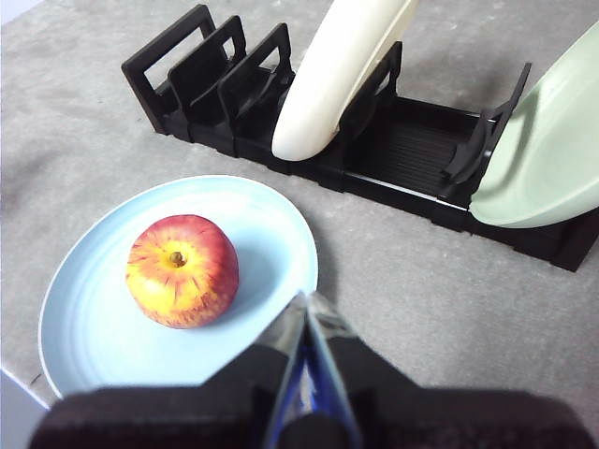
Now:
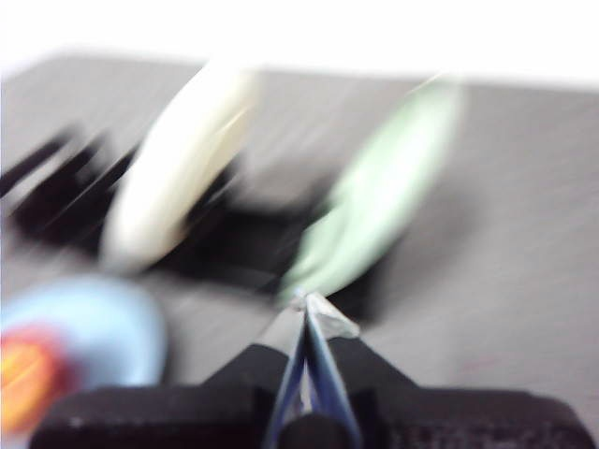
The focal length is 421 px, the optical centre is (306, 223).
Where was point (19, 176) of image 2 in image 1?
[160, 57]
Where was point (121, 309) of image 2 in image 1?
[270, 210]
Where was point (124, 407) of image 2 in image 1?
on the gripper
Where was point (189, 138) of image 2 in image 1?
[384, 0]
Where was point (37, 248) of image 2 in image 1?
[179, 138]
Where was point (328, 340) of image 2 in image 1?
on the gripper
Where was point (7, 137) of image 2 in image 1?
[138, 17]
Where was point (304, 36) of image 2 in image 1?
out of view
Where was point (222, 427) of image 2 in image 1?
on the gripper
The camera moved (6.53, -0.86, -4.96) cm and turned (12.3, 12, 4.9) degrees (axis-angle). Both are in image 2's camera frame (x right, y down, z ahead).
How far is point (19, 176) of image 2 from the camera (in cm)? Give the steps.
Match in image 1: (160, 57)
Lens distortion: small
Corrected for the turn = (160, 57) rotated by (-12.3, -12, -4.9) degrees = (53, 161)
Parallax in x = 53 − 19 = 34 px
Pixels from centre = 53 − 306 = -253 px
Depth = (focal length × move right − pixels from centre × move ahead) ÷ parallax = (421 × 6.53 − (-253) × (-4.96)) ÷ 34 = (2749.13 − 1254.88) ÷ 34 = 1494.25 ÷ 34 = 43.9 cm
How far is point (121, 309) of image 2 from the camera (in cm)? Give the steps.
Match in image 1: (270, 210)
Lens distortion: small
Corrected for the turn = (270, 210) rotated by (-12.3, -12, -4.9) degrees = (179, 310)
Parallax in x = 179 − 121 = 58 px
Pixels from centre = 179 − 306 = -127 px
Depth = (focal length × move right − pixels from centre × move ahead) ÷ parallax = (421 × 6.53 − (-127) × (-4.96)) ÷ 58 = (2749.13 − 629.92) ÷ 58 = 2119.21 ÷ 58 = 36.5 cm
